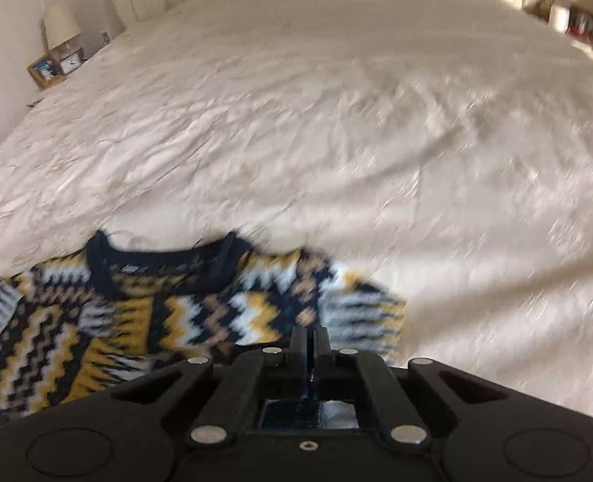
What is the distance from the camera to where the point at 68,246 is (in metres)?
0.367

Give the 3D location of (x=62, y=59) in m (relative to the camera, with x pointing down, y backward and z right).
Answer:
(-1.006, -1.327, -1.285)

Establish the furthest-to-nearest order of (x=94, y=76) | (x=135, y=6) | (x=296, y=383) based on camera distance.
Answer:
(x=135, y=6) → (x=94, y=76) → (x=296, y=383)

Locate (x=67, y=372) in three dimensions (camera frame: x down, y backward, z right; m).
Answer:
(0.117, -0.243, -0.213)

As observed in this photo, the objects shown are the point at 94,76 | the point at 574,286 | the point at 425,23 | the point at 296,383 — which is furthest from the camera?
the point at 94,76

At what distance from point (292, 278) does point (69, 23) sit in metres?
1.997

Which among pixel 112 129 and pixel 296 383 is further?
pixel 112 129

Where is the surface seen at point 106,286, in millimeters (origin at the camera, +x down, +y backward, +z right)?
(44, -309, -197)

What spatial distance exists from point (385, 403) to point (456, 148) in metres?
0.390

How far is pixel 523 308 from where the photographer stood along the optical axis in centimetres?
21.8

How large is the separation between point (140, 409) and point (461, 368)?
221 millimetres

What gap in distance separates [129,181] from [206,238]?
0.198 metres

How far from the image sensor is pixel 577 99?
43.8 cm

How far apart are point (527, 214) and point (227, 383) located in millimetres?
345

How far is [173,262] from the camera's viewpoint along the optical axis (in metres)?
0.318

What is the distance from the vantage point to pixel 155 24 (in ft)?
3.656

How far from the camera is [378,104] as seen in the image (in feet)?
1.557

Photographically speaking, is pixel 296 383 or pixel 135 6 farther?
pixel 135 6

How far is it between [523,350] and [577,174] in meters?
0.284

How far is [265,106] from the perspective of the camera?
0.507 meters

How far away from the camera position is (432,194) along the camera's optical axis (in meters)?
0.332

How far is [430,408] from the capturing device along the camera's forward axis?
68 mm

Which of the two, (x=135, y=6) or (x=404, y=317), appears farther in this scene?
(x=135, y=6)
